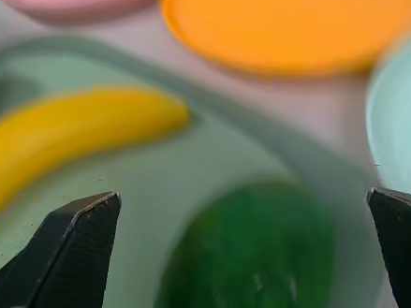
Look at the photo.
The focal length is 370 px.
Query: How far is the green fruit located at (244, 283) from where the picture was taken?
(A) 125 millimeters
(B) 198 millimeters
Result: A
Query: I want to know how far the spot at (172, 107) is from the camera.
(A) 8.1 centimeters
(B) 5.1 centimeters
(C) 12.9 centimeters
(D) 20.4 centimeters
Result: D
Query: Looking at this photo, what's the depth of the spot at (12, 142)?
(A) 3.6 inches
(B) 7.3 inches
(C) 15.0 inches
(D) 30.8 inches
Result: B
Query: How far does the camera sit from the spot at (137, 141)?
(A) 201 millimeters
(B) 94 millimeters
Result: A
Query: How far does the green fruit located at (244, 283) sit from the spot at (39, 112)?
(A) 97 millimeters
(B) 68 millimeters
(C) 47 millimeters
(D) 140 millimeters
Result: D
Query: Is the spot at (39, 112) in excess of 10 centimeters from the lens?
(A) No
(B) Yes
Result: B
